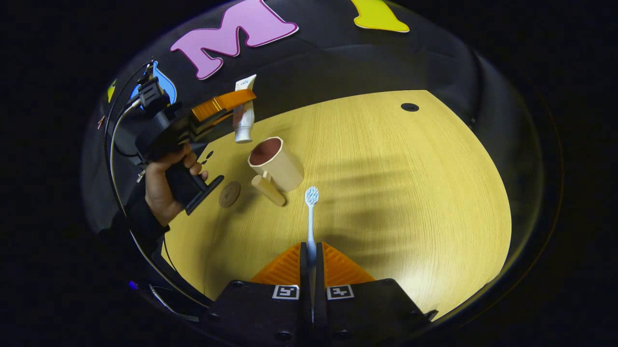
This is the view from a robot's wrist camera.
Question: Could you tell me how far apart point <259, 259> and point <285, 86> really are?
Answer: It's about 21.6 in.

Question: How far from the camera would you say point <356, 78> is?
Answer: Looks like 15.0 in.

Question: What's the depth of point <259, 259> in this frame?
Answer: I'd say 10.0 in.

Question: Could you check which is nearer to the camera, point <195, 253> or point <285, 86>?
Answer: Should be point <195, 253>.

